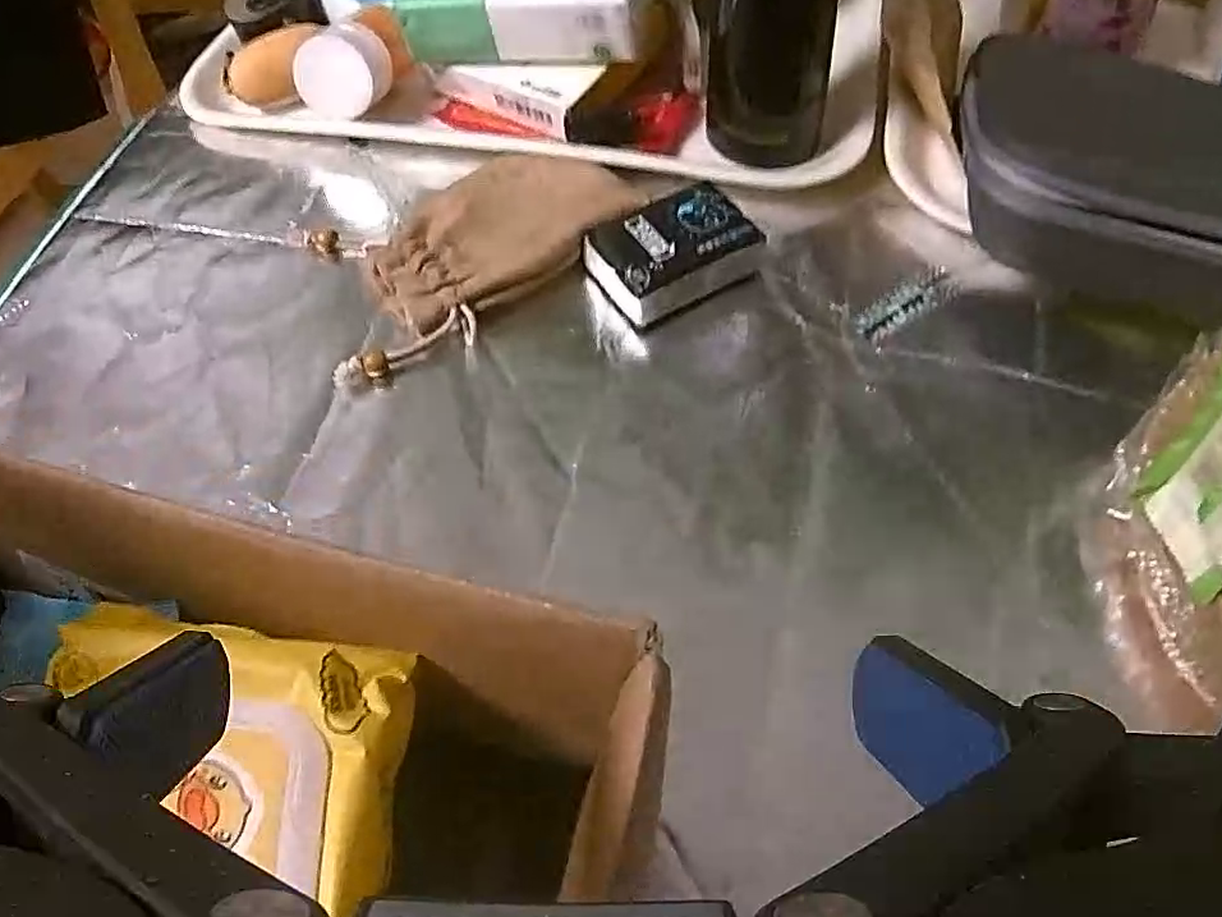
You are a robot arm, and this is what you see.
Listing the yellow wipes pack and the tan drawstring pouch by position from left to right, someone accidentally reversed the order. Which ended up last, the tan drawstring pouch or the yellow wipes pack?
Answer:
the yellow wipes pack
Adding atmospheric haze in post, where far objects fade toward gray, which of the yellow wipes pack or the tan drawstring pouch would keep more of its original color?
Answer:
the yellow wipes pack
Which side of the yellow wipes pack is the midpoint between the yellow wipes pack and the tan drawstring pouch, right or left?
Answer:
right
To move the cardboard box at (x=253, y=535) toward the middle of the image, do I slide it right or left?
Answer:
right
